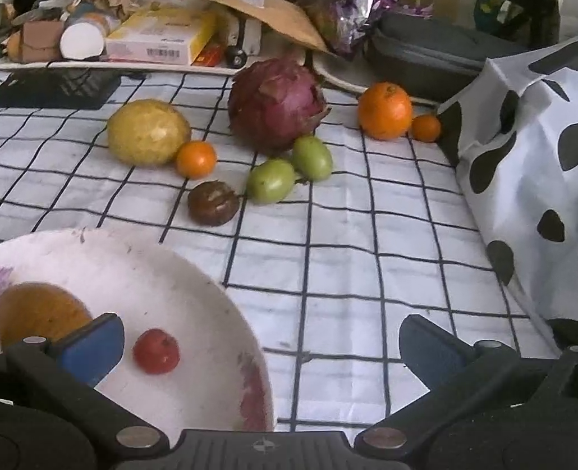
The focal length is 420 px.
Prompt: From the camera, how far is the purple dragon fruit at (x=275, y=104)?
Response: About 11.8 in.

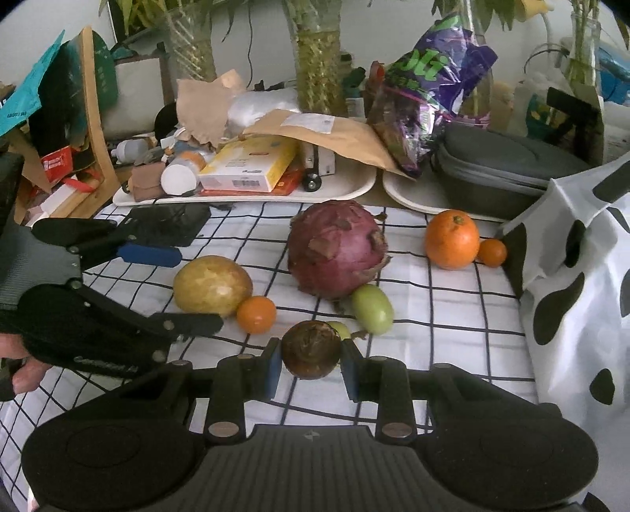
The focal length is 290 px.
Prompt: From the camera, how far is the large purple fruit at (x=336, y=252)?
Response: About 7.8 in.

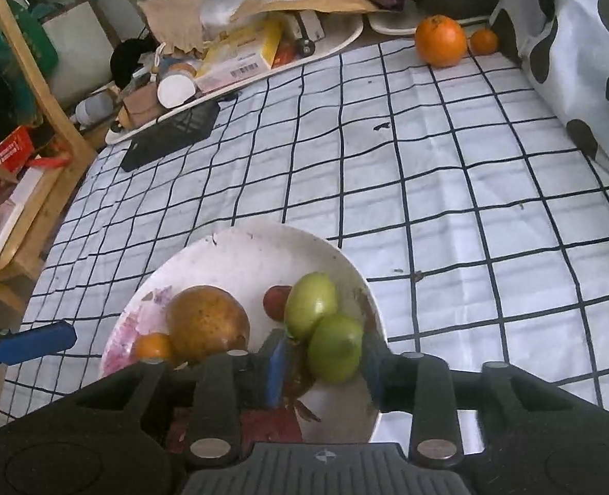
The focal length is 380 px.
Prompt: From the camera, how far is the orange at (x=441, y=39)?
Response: About 11.9 in.

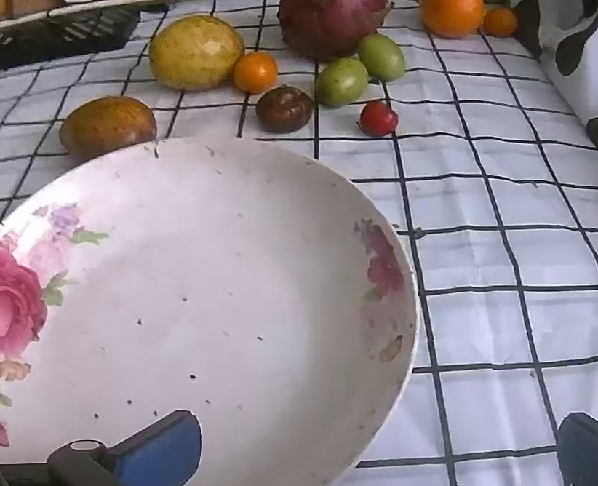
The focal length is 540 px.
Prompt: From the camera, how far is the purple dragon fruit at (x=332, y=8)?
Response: About 13.7 in.

